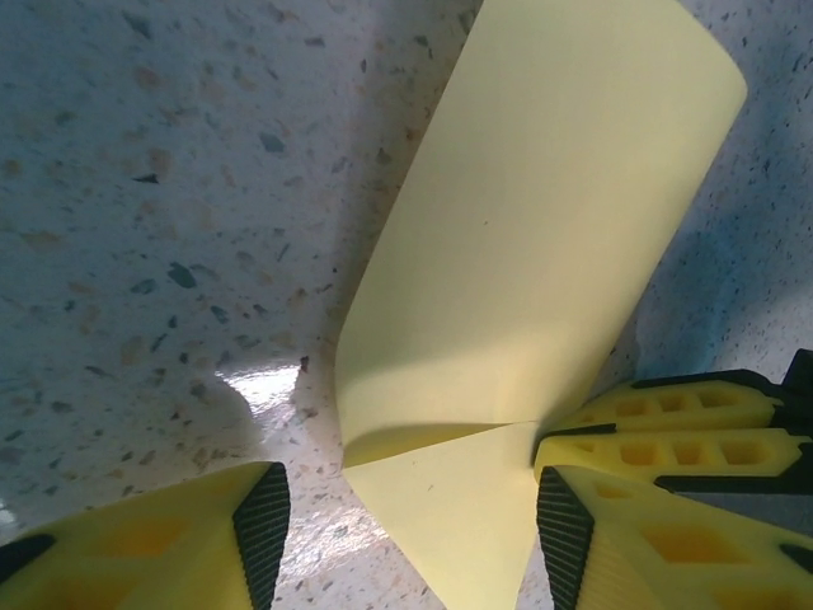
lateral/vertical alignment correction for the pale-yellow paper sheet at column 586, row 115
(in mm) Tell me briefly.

Correction is 39mm to the right and 60mm up.

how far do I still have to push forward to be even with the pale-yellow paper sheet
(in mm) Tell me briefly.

54mm ahead.

